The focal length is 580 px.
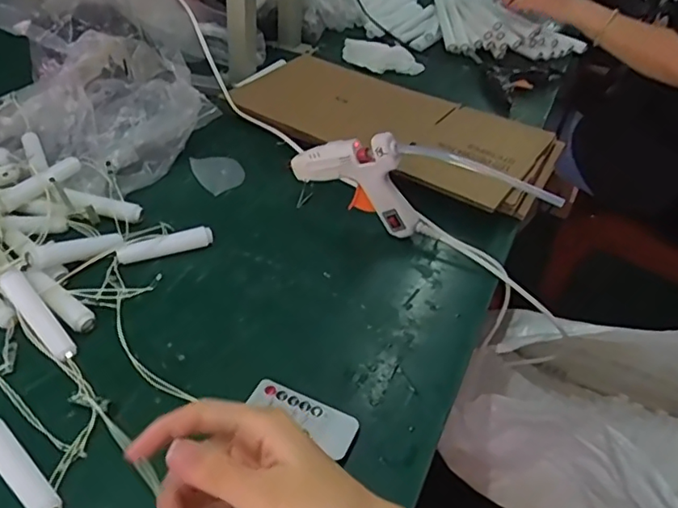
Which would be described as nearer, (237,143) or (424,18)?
(237,143)

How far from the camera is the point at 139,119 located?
661mm

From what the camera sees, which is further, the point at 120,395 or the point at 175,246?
the point at 175,246

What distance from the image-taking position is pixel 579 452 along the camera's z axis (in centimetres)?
66.7

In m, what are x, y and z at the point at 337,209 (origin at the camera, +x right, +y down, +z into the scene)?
(-0.002, -0.048, 0.628)

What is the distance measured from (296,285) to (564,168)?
1.08 metres

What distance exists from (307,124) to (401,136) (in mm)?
141

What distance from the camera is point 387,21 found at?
1182mm

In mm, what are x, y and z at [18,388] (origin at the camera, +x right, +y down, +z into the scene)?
(-241, 102, 432)

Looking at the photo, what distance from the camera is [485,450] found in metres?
0.70

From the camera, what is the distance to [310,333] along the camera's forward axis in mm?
500

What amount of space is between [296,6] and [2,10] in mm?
480

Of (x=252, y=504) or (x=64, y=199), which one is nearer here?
(x=252, y=504)

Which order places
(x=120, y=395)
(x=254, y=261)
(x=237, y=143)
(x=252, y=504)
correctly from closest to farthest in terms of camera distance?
(x=252, y=504) < (x=120, y=395) < (x=254, y=261) < (x=237, y=143)

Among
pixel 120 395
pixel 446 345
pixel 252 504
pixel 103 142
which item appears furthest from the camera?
pixel 103 142

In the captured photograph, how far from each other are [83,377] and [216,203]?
0.26 meters

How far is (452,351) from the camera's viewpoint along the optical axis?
19.91 inches

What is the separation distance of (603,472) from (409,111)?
49.1cm

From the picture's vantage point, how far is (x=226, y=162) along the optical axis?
0.69m

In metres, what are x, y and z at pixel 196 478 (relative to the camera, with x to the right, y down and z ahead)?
(-0.068, 0.107, 0.277)

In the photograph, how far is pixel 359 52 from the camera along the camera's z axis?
97.9cm

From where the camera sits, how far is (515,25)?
1.08m
